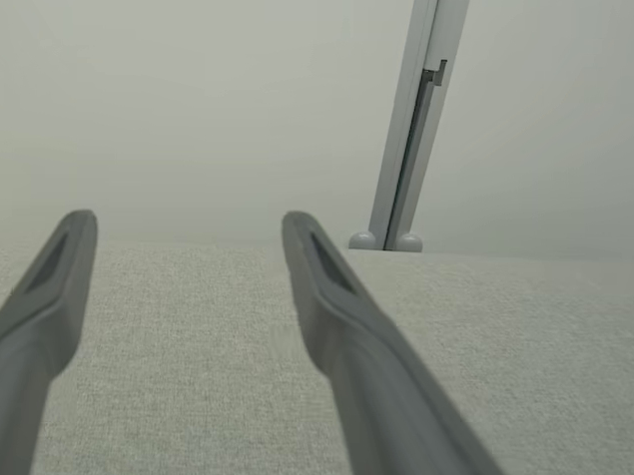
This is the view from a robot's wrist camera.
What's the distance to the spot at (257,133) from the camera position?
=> ~69.4 centimetres
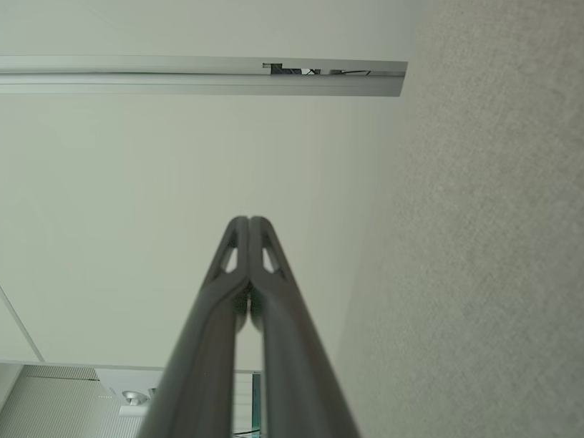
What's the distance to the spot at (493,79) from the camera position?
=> ~21.1 centimetres
